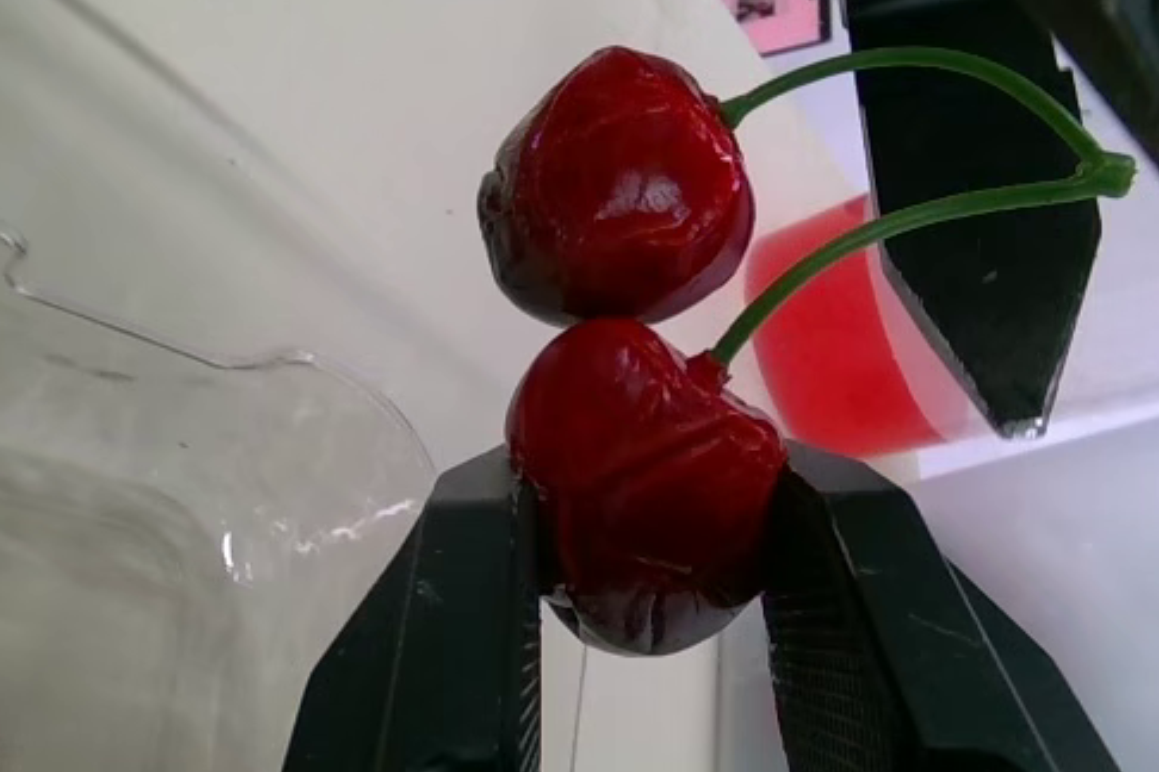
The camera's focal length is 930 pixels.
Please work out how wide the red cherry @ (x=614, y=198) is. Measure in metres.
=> 0.029 m
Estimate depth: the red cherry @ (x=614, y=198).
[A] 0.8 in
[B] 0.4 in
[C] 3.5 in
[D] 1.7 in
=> [C]
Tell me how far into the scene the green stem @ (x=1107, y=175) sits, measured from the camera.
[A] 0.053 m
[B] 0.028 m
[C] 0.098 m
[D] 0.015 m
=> [C]
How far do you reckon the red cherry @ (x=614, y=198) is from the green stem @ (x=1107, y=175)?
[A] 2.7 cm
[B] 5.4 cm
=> [B]
